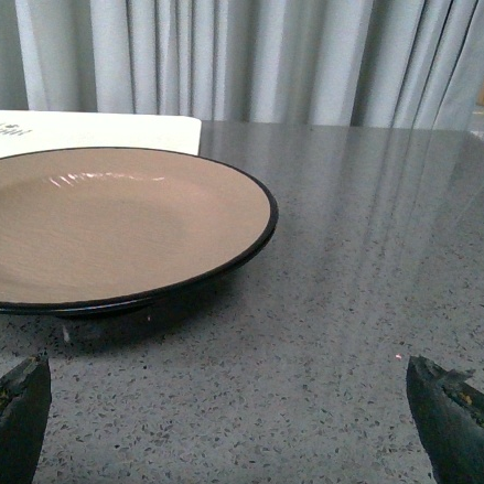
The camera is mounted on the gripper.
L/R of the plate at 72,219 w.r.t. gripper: Left
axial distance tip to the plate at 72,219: 204 millimeters
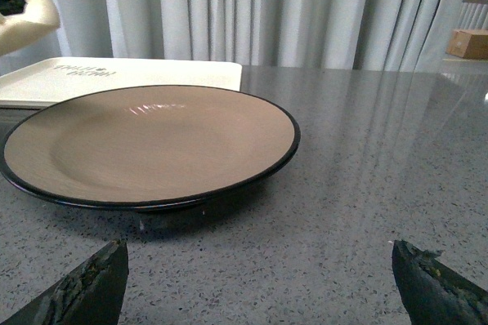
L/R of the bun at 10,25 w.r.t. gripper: Left
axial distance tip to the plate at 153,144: 193 millimeters
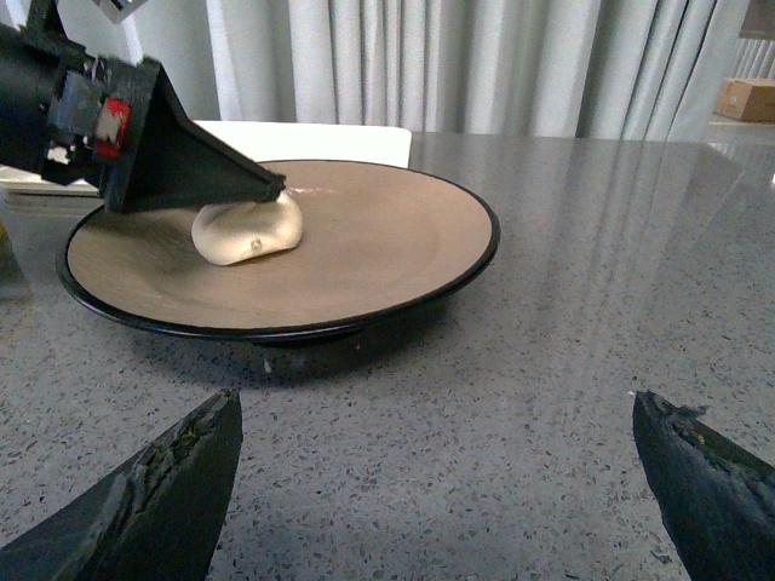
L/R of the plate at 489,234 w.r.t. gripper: Right
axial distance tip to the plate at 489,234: 146 millimeters
